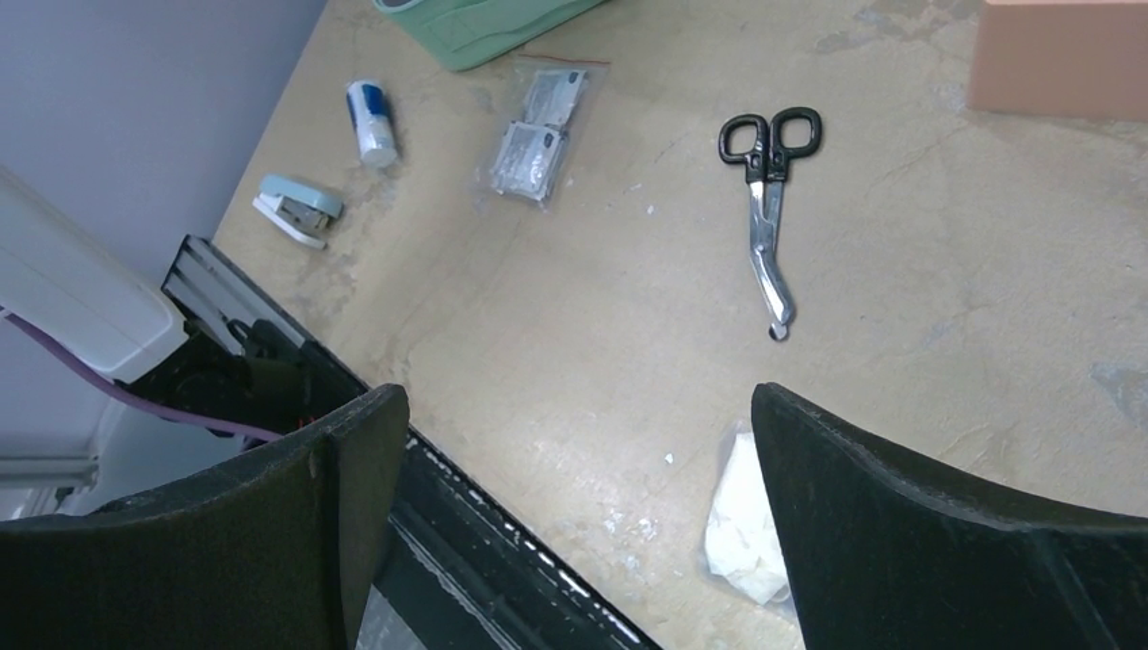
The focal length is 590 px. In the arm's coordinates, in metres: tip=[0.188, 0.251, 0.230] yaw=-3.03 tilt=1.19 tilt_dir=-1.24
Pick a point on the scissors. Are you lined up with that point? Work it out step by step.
Scissors: at (766, 159)
Where the gripper would land if lowered vertically: (768, 441)
Gap right in the image: about 0.013 m
Gap up in the image: about 0.172 m
Image right, in the arm's axes = (cos(yaw), sin(yaw)) = (cos(-3.03), sin(-3.03)) = (-0.994, -0.111)
Image up, in the arm's axes = (-sin(yaw), cos(yaw)) = (0.111, -0.994)
Move = gap right * image right + gap up * image up = 0.013 * (-0.994, -0.111) + 0.172 * (0.111, -0.994) = (0.006, -0.172) m
Goal = tip + move = (0.188, 0.251) + (0.006, -0.172) = (0.194, 0.079) m
Distance to move = sqrt(0.006^2 + (-0.172)^2) = 0.172 m
Lined up (within 0.02 m)? 0.172 >= 0.02, so no
